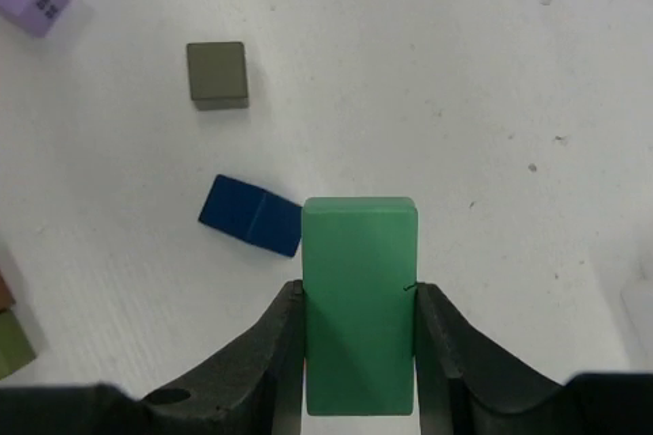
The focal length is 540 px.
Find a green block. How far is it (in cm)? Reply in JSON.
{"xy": [357, 239], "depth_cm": 13.7}
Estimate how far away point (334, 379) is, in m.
0.14
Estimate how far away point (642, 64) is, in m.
0.35
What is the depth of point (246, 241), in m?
0.28
